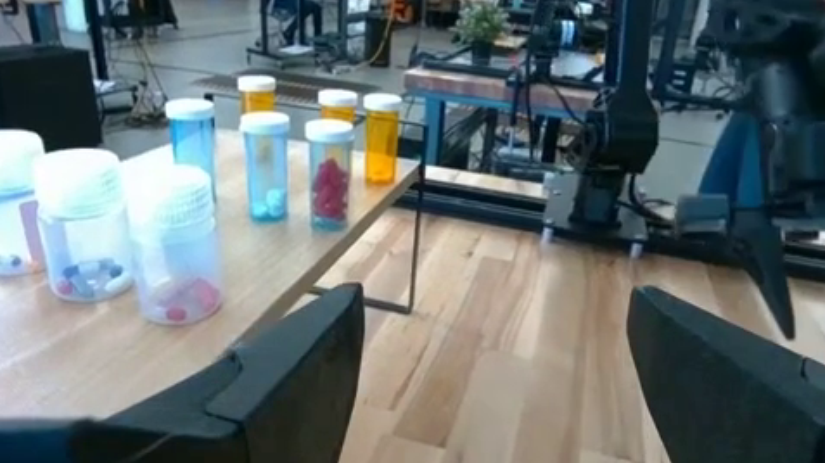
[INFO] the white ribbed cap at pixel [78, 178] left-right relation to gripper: Left.
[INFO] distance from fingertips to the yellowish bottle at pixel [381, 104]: 30.6 centimetres.
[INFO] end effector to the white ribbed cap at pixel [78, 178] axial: 12.6 centimetres.
